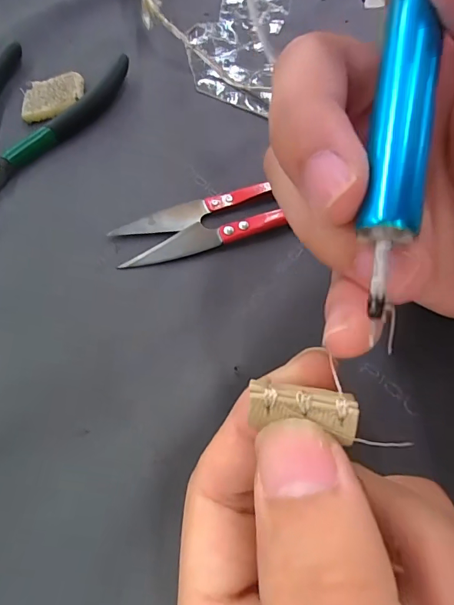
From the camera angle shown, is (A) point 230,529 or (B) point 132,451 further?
(B) point 132,451

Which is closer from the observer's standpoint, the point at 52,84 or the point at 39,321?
the point at 39,321

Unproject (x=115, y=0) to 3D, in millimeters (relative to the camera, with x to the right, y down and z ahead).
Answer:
(-71, -191, 244)

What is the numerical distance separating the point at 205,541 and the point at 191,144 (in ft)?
0.558

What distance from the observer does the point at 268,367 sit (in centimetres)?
14.5

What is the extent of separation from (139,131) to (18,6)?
6.00 inches

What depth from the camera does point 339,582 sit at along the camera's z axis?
58 mm

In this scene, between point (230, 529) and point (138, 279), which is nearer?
point (230, 529)

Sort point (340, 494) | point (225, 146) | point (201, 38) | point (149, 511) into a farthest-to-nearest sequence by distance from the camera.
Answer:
point (201, 38)
point (225, 146)
point (149, 511)
point (340, 494)

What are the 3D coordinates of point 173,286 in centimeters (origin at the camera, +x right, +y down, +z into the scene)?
(-2.1, -0.6, 16.1)

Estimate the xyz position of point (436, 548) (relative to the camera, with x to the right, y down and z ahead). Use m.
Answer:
(0.039, 0.046, 0.084)

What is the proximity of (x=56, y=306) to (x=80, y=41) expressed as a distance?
0.180 metres

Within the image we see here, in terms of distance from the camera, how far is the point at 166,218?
0.172 m

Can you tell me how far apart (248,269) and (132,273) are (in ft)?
0.152

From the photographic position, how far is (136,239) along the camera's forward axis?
16.9 centimetres

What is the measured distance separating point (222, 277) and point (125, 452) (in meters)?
0.072

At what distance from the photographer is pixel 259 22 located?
24.4 cm

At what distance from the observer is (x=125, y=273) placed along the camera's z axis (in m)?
0.163

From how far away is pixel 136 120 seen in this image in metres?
0.204

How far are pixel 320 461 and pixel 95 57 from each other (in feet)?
0.825

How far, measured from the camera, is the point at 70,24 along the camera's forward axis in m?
0.241

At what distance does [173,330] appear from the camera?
6.00 inches

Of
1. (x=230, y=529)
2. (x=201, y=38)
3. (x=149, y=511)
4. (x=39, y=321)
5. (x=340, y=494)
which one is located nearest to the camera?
(x=340, y=494)
